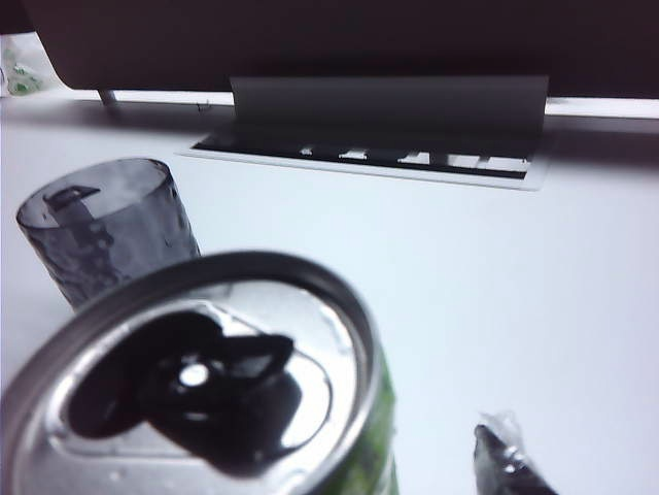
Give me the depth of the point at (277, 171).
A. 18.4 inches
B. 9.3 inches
A

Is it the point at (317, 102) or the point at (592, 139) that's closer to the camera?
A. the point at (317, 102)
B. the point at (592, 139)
B

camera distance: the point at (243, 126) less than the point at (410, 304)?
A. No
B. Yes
A

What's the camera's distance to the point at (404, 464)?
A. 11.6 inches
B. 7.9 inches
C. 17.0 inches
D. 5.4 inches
B

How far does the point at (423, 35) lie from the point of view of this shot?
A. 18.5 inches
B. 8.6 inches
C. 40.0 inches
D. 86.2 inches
A

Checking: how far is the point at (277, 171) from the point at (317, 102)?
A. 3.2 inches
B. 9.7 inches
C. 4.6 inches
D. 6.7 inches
C

